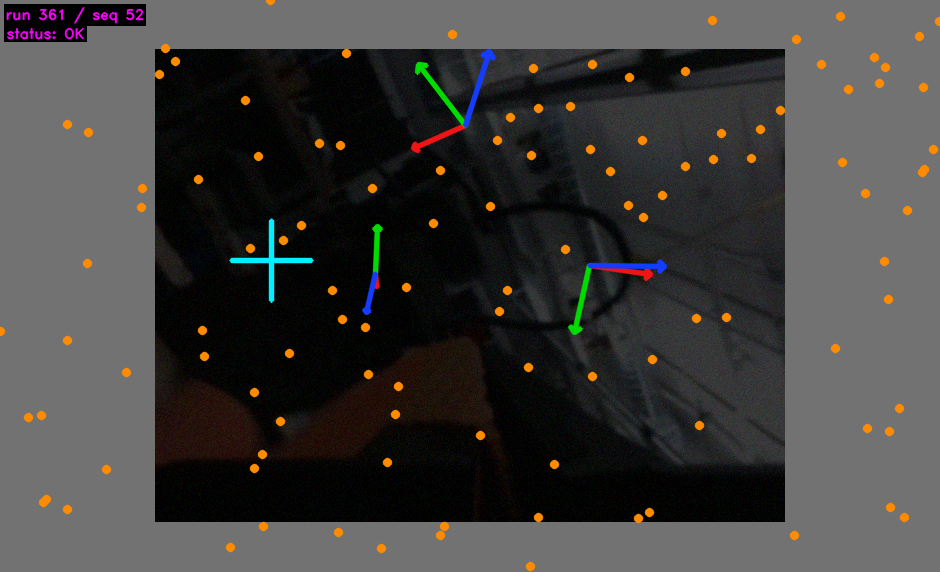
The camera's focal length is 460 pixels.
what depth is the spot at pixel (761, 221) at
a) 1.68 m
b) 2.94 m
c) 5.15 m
b
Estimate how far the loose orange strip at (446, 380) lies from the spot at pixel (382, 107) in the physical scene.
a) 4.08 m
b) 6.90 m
a
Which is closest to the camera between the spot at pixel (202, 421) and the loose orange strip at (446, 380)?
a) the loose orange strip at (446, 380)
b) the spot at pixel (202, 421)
a
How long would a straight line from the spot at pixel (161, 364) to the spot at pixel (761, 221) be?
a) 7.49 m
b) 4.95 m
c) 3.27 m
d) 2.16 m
c
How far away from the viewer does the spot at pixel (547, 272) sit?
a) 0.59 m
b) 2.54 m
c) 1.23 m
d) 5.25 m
d
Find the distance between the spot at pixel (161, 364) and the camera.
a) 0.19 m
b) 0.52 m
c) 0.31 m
b
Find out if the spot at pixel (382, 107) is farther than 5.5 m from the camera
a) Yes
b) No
b
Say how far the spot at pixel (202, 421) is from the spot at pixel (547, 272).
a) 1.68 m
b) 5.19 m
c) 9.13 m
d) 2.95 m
b
